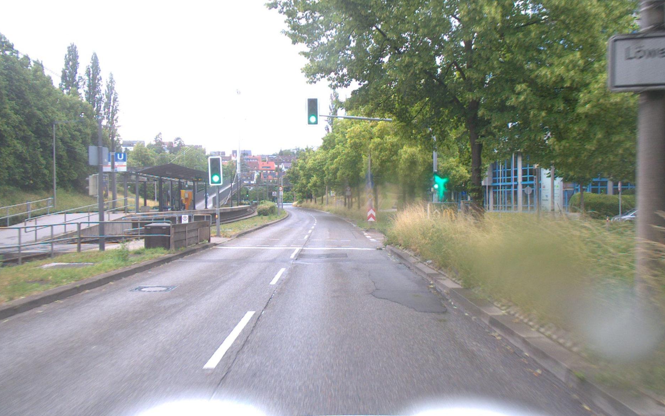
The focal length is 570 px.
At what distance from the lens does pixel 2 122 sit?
60976mm

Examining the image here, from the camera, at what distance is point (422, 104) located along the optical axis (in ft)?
54.5

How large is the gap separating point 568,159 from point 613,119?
1.17 m

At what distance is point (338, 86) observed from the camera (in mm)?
14775

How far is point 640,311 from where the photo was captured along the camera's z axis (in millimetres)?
4573

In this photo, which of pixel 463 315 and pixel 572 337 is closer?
pixel 572 337

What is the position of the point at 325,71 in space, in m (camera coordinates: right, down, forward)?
(-0.17, -3.27, 14.33)

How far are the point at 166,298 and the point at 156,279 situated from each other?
2879mm

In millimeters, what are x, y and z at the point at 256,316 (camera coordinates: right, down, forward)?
(-1111, 1519, 8399)

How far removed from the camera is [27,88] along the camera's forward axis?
67679 mm

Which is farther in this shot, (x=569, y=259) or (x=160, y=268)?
(x=160, y=268)

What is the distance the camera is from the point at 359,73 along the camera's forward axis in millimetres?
15590

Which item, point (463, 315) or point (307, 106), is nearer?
point (463, 315)

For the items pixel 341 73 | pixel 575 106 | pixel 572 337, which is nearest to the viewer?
pixel 572 337

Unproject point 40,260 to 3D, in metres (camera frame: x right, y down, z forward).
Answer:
(-8.56, 1.46, 16.88)

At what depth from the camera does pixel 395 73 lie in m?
13.0

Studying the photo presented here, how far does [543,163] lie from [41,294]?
10.5m

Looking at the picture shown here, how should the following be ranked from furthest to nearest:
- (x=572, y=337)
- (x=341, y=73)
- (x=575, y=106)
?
(x=341, y=73) > (x=575, y=106) > (x=572, y=337)

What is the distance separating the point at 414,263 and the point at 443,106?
413 cm

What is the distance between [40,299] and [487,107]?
11.5 meters

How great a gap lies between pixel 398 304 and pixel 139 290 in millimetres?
5100

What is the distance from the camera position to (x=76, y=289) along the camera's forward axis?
1012 cm

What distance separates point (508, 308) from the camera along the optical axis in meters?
7.86
